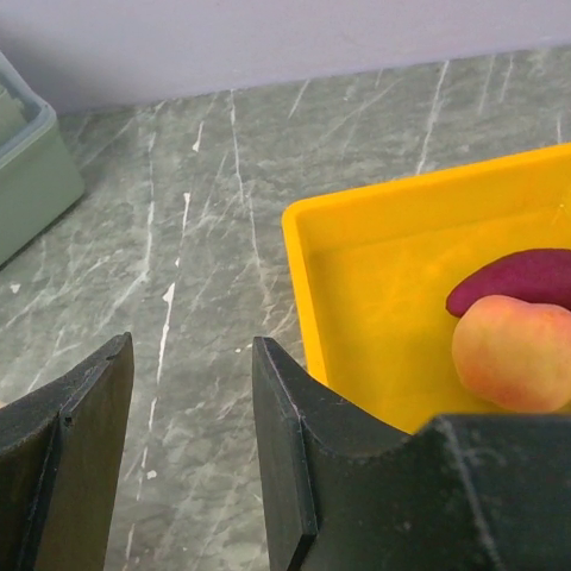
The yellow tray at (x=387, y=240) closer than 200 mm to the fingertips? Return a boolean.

false

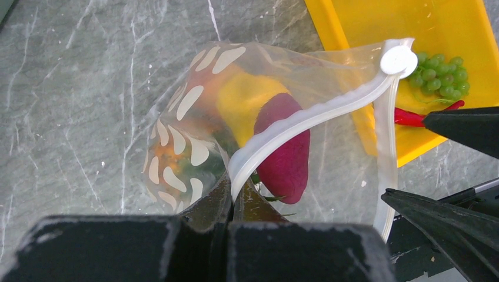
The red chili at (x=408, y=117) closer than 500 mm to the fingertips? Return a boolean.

true

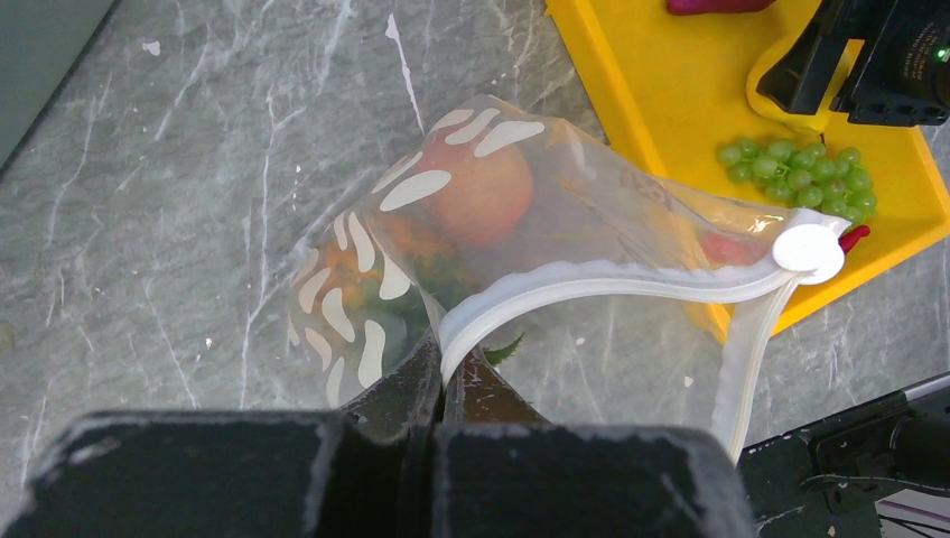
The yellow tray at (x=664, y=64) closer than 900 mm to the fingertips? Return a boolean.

true

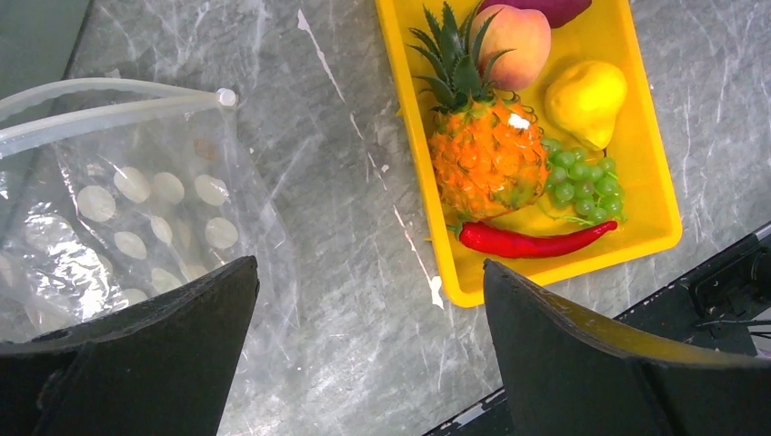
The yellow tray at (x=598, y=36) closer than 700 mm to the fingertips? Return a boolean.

true

